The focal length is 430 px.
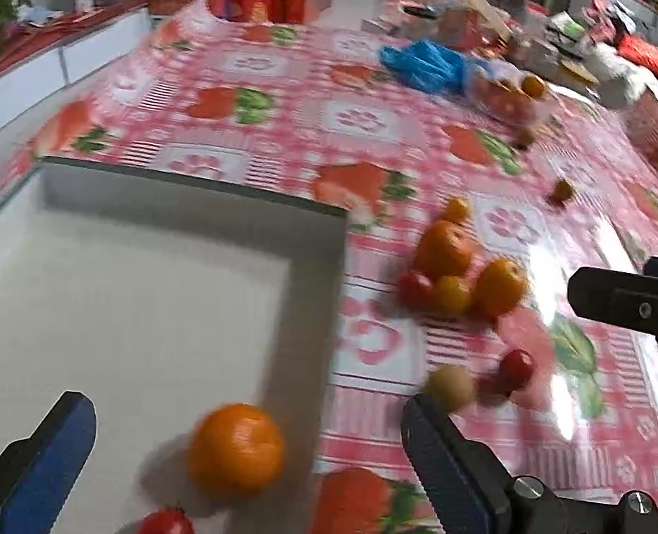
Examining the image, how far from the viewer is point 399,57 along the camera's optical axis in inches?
21.05

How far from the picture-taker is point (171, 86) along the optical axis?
41.8cm

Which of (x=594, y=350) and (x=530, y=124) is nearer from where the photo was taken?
(x=594, y=350)

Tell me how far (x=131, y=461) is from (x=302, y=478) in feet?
0.248

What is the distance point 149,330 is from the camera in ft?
0.692

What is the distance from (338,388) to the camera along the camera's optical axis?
21.2 cm

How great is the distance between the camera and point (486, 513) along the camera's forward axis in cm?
6.9

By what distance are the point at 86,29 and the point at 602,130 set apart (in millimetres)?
1822

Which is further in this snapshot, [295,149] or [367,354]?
[295,149]

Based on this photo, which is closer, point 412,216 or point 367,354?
point 367,354

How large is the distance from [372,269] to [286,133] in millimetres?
169

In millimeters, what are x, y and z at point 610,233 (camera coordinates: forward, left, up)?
(361, -279, 33)

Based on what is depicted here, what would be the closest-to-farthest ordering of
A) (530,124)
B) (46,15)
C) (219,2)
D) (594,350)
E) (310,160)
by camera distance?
(594,350) → (310,160) → (530,124) → (46,15) → (219,2)

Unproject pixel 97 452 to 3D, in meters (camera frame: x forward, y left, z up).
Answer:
(0.159, 0.100, -0.083)

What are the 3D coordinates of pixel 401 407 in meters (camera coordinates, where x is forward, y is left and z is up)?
(0.210, -0.038, -0.070)

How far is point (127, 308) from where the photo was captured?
0.217m

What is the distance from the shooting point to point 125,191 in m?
0.257

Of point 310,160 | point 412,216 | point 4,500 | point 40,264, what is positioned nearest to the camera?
point 4,500

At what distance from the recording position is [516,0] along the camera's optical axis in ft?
14.726

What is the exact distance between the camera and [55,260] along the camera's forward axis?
230 millimetres

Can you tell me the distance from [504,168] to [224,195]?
28.2 cm

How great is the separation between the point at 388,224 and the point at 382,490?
7.22 inches

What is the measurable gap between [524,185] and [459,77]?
8.88 inches
